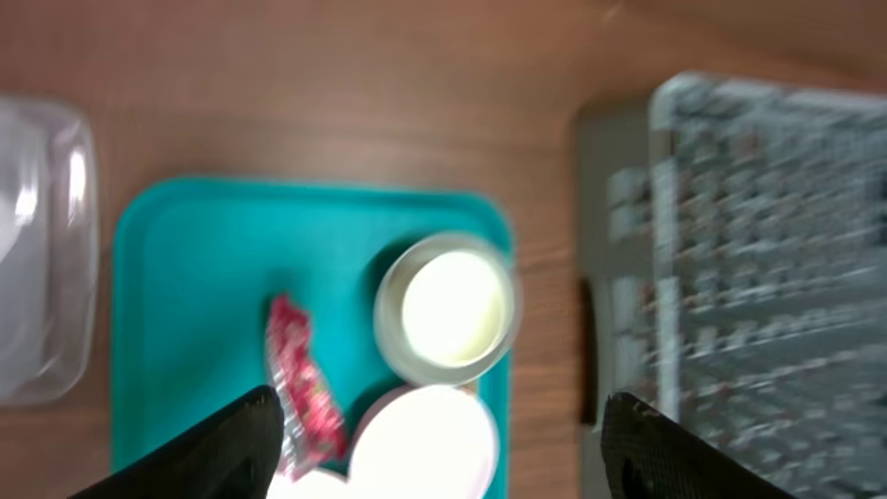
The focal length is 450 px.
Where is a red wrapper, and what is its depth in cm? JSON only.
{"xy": [315, 442], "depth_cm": 33.6}
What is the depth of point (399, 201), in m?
0.376
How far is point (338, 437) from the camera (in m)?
0.351
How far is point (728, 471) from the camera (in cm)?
6.1
